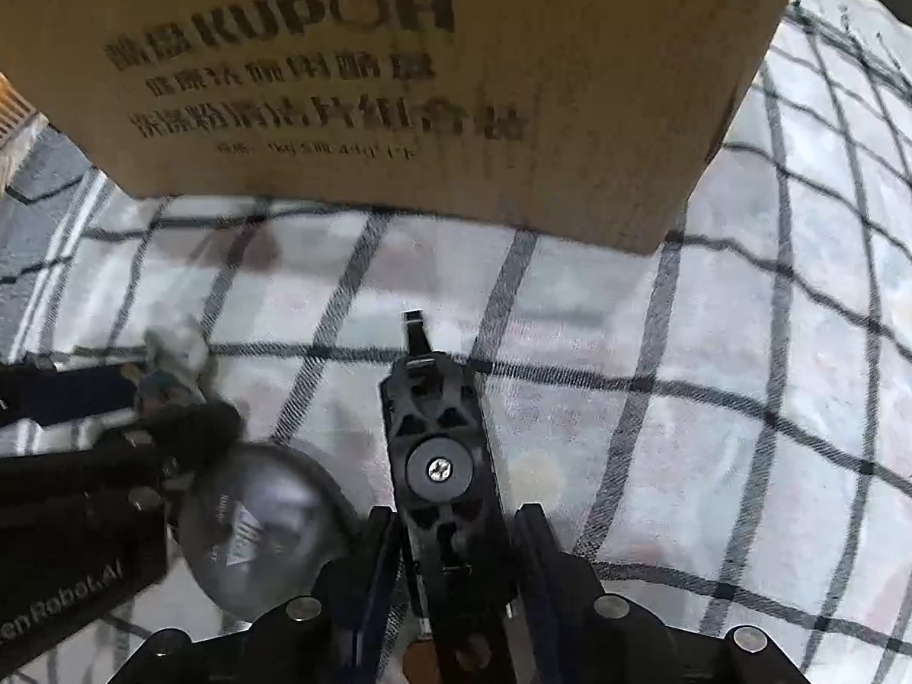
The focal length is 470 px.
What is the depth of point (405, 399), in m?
0.113
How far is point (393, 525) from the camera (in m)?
0.108
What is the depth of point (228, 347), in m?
0.155
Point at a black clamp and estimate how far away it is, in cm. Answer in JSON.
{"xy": [448, 484], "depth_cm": 10.4}
